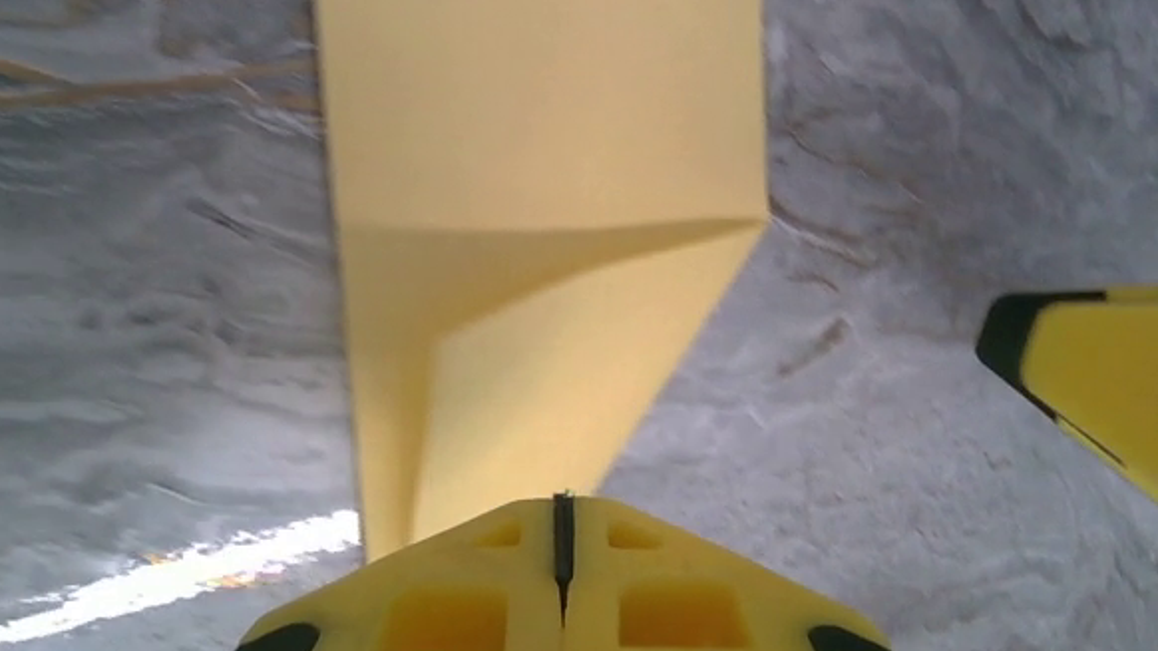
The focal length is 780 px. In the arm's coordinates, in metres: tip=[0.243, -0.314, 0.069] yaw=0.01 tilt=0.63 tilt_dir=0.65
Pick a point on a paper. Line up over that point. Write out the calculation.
Paper: at (532, 72)
Going straight down, the gripper lands at: (410, 425)
Gap right in the picture ≈ 0.024 m
Gap up in the picture ≈ 0.064 m
Picture right, in the arm's axes = (cos(yaw), sin(yaw)) = (cos(0.01), sin(0.01)) = (1.000, 0.010)
Picture up, in the arm's axes = (-sin(yaw), cos(yaw)) = (-0.010, 1.000)
Move = gap right × picture right + gap up × picture up = 0.024 × (1.000, 0.010) + 0.064 × (-0.010, 1.000) = (0.023, 0.064) m
New position = tip + move = (0.243, -0.314) + (0.023, 0.064) = (0.266, -0.250) m
Distance to move = √(0.023² + 0.064²) = 0.068 m
Lined up before moving (within 0.02 m)? 0.068 ≥ 0.02, so no
